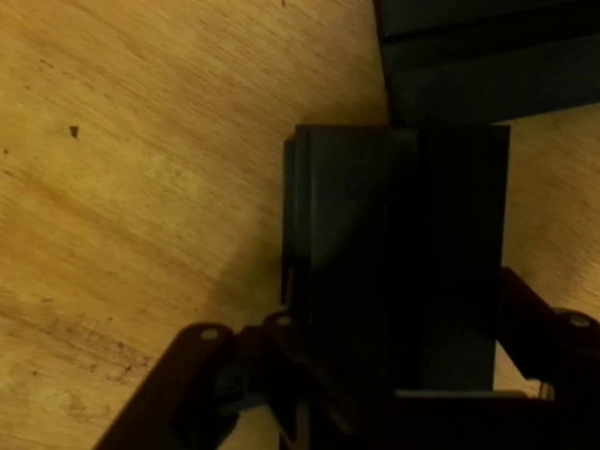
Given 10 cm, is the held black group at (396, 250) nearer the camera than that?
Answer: no
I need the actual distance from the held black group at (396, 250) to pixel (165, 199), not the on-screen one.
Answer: 9.7 cm
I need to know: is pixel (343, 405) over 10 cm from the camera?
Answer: no
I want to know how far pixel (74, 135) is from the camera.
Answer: 18.3 cm
